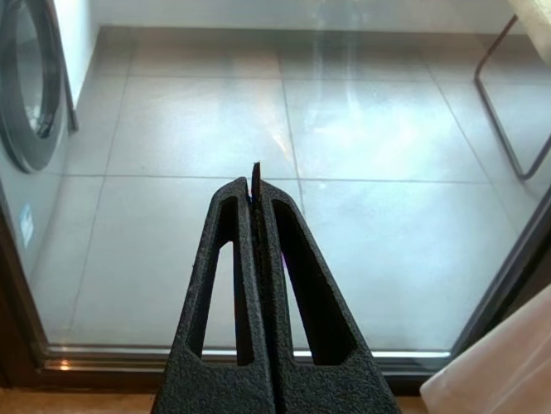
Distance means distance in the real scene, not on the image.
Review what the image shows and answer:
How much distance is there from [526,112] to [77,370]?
37.11 inches

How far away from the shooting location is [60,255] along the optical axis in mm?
958

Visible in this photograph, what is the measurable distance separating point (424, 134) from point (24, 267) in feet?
2.367

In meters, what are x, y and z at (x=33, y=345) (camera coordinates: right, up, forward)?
(-0.487, -0.280, 1.025)

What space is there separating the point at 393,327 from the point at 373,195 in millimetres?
390

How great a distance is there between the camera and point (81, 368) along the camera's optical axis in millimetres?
1090

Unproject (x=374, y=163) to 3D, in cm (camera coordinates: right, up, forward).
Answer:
(14.6, 6.3, 84.8)

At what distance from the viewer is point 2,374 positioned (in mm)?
1045

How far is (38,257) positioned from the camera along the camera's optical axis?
3.128 feet

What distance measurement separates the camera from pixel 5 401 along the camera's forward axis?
1.074 meters

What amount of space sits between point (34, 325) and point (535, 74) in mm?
938

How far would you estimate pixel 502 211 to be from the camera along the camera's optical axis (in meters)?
0.917

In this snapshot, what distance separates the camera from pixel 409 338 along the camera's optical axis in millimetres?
1188

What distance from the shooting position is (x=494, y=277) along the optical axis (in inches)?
40.49

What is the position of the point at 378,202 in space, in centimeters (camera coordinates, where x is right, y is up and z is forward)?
(16.1, 0.5, 89.9)

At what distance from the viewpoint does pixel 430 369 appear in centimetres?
119.4
